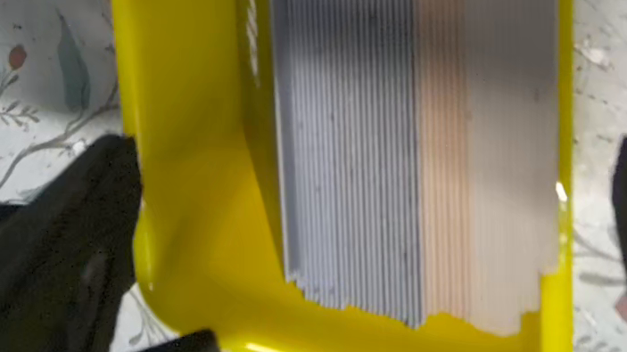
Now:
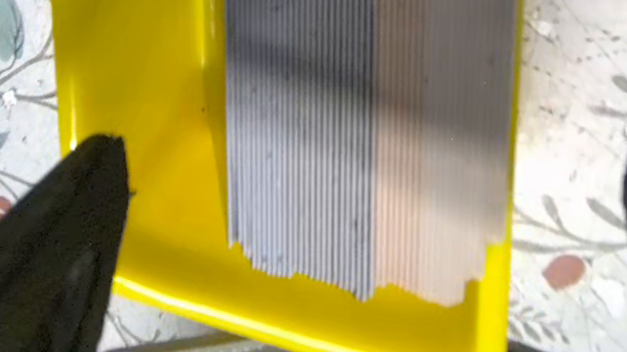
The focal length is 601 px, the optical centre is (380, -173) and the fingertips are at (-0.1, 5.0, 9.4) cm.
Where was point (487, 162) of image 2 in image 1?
[536, 192]
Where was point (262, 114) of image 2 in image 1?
[310, 153]
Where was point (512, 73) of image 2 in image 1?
[560, 104]
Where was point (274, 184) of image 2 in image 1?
[323, 218]
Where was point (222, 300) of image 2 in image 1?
[279, 338]
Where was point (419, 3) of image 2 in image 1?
[459, 43]
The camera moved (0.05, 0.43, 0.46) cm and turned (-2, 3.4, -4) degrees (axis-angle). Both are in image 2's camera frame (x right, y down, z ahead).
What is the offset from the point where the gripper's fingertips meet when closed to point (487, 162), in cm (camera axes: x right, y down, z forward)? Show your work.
Match in image 1: (536, 192)
Lens distortion: small, but non-square pixels can throw off triangulation
Depth by eye ≈ 9.9 cm
Right of the camera ≈ 1.8 cm
Down from the camera ≈ 5.2 cm
From the fingertips = (right, down, depth) - fingertips = (1.8, 5.2, 9.9) - (-0.1, 5.0, 9.4) = (1.9, 0.2, 0.5) cm
Between the fingers? yes
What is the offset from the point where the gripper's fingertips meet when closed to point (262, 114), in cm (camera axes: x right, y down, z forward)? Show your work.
Match in image 1: (310, 153)
Lens distortion: small, but non-square pixels can throw off triangulation
Depth by eye ≈ 10.9 cm
Right of the camera ≈ -2.1 cm
Down from the camera ≈ 4.9 cm
From the fingertips = (right, down, depth) - fingertips = (-2.1, 4.9, 10.9) - (-0.1, 5.0, 9.4) = (-2.0, -0.1, 1.5) cm
Between the fingers? maybe
